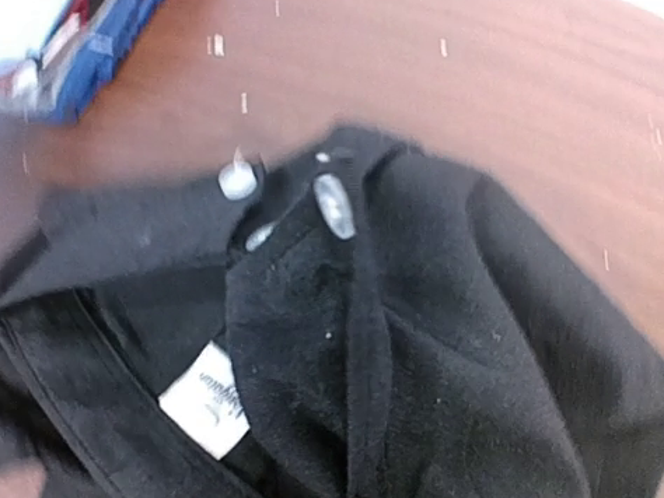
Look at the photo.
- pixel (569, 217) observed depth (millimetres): 219
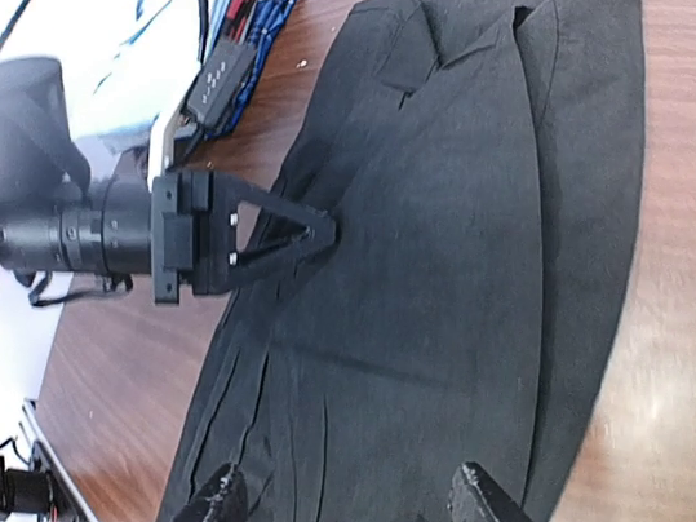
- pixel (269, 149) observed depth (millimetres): 385
